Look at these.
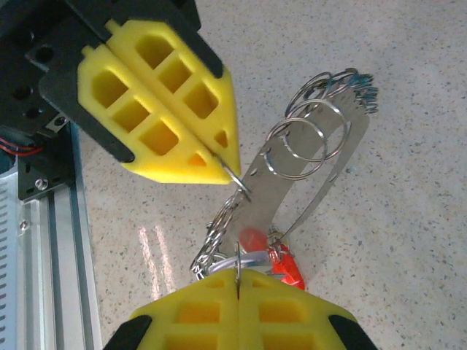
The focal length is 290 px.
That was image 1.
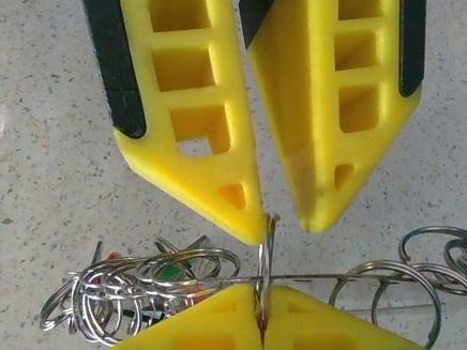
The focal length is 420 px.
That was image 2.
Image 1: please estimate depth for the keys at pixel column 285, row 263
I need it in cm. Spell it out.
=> Twenty-five centimetres
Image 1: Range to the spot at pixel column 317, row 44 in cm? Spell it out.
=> Thirty-six centimetres
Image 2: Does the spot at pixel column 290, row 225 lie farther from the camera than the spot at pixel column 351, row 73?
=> Yes
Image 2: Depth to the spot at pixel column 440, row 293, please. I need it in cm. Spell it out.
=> Thirty centimetres
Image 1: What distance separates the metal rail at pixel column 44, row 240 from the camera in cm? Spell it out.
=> Thirty-two centimetres
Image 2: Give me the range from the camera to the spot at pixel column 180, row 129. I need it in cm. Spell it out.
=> Nine centimetres
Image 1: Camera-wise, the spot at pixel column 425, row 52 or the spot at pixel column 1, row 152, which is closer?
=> The spot at pixel column 425, row 52
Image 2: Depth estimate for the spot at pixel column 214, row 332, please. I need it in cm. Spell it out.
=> Seven centimetres
